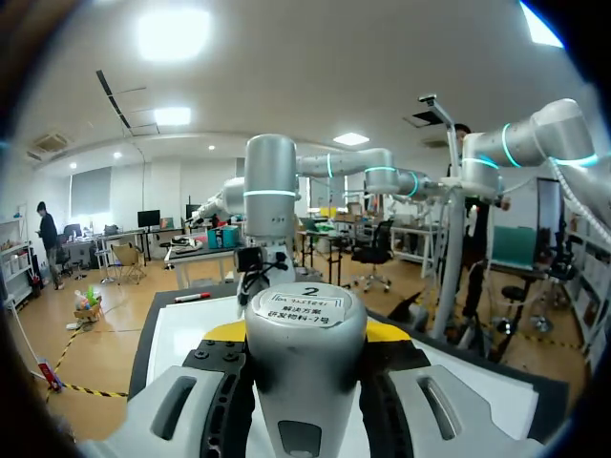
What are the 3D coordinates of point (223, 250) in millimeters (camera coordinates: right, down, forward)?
(-712, 116, 1557)

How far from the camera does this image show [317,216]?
5219mm

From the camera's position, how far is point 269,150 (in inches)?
12.82

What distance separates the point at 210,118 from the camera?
105.43 inches

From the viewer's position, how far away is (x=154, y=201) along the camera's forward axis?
3.717 metres

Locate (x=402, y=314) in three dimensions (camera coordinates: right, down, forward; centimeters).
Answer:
(60.5, 51.4, 116.4)

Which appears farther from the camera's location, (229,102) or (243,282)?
(229,102)

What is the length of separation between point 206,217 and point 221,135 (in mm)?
2613

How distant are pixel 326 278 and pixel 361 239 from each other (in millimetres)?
1948

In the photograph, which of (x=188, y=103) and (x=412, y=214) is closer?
(x=188, y=103)

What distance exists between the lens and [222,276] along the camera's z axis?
2560mm

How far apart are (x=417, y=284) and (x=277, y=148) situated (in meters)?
2.841

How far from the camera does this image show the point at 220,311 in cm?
56.2

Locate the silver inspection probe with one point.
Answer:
[306,344]

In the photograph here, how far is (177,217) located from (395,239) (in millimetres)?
4991

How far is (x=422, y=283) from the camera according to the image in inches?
99.63

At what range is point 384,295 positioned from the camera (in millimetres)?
2294

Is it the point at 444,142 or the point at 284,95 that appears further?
the point at 444,142
